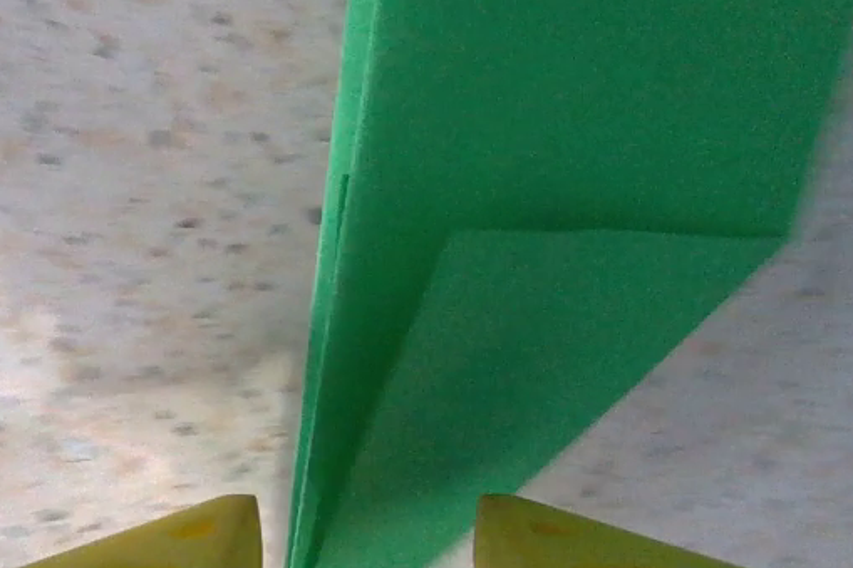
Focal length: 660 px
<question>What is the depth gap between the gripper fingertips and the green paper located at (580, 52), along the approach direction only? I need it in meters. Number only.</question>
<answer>0.041</answer>
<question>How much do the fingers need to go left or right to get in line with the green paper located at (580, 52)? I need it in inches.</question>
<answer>1.3 right</answer>
